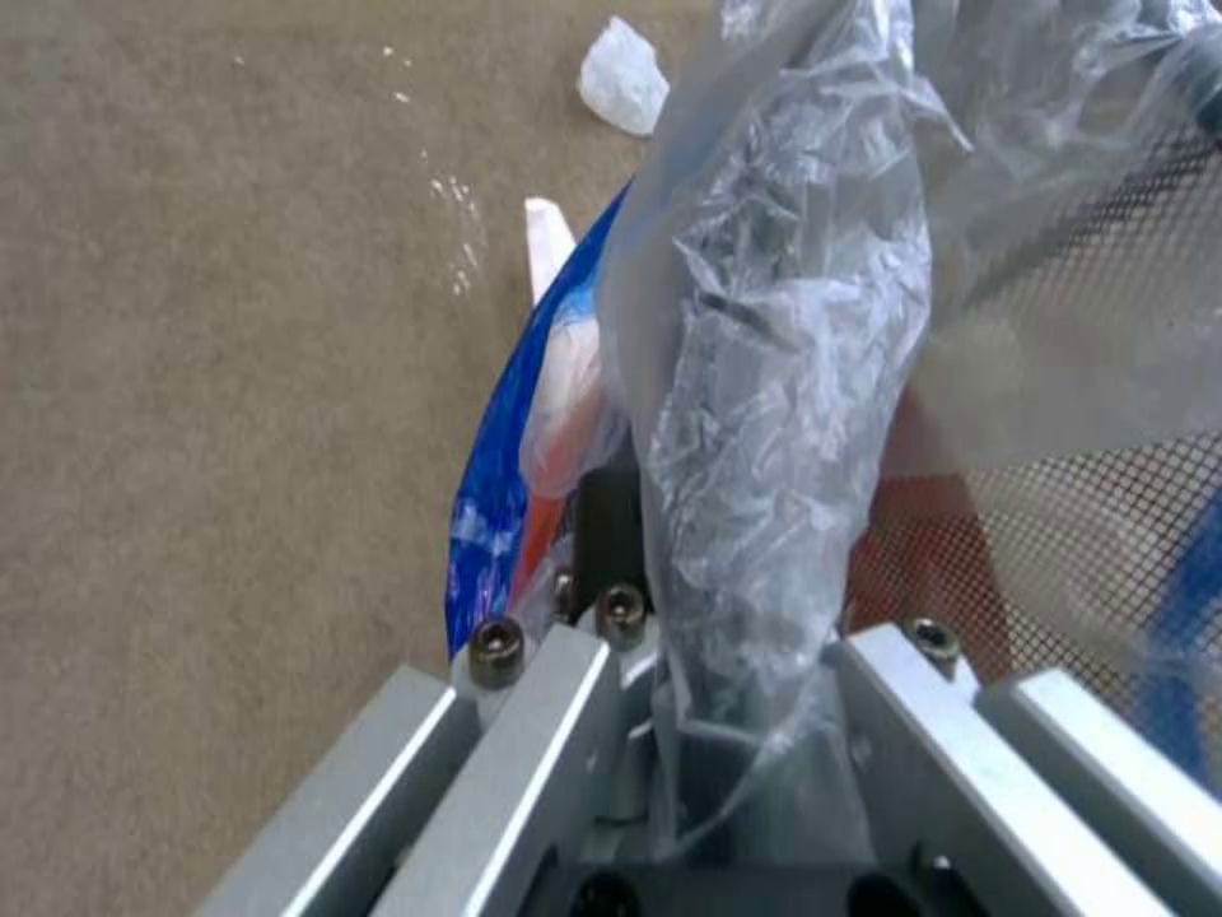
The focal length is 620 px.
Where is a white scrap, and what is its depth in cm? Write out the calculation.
Position in the image: (621, 84)
Edges: (602, 118), (651, 44)
Size in the image = sqrt((651 - 602)**2 + (118 - 44)**2) = 89 px
Real size ~ 8.0 cm
Depth = focal length * real size / size in the image = 620 * 8.0 / 89 = 55.7 cm
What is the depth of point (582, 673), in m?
0.084
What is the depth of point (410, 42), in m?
0.511
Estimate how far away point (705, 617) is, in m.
0.092
